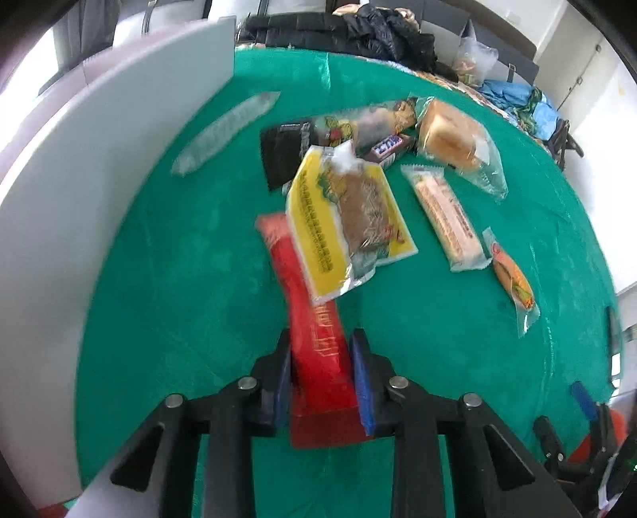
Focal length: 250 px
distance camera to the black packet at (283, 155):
13.9 cm
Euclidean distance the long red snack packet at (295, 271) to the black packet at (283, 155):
7.5 cm
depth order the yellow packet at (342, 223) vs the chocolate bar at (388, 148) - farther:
the chocolate bar
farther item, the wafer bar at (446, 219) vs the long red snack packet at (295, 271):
the wafer bar
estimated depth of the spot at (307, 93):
24.4 cm
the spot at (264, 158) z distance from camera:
13.4 cm
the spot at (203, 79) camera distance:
17.6 cm
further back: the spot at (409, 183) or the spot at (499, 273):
the spot at (409, 183)
